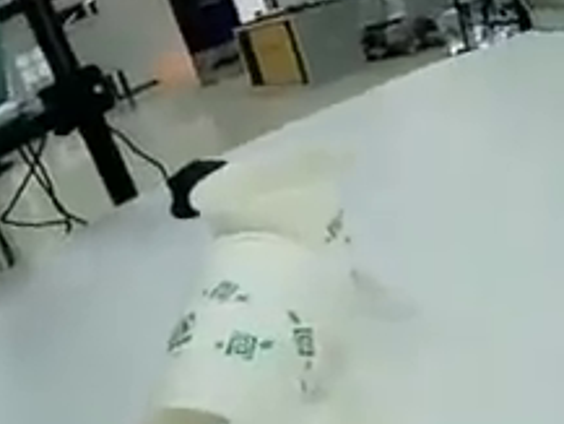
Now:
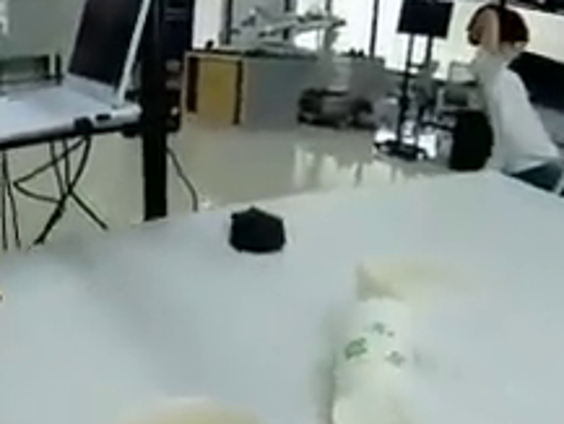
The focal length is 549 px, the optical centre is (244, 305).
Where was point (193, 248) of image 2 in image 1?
[130, 231]
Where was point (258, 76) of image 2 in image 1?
[309, 29]
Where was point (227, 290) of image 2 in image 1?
[141, 276]
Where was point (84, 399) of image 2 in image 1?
out of view
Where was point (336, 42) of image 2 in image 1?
out of view
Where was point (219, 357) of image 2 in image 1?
[88, 375]
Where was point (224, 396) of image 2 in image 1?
out of view
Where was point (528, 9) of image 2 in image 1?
out of view
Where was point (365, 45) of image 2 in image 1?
out of view
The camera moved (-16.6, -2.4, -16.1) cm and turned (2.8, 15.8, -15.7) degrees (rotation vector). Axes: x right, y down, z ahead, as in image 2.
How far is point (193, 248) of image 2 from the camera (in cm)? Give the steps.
Same point in image 1: (130, 231)
Lens distortion: small
Corrected for the turn = (130, 231) rotated by (-2.8, -15.8, 15.7) degrees = (-15, 200)
Parallax in x = -15 - 193 = -208 px
Pixels from centre = -15 - 244 = -259 px
Depth = (focal length · move right - pixels from centre · move ahead) / parallax = (549 · (-16.6) - (-259) · (-16.1)) / (-208) = (-9113.4 - 4169.9) / (-208) = -13283.3 / (-208) = 63.9 cm
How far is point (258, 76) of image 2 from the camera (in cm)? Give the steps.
Same point in image 1: (309, 29)
Lens distortion: too large to triangulate
Estimated depth ≈ 480.0 cm
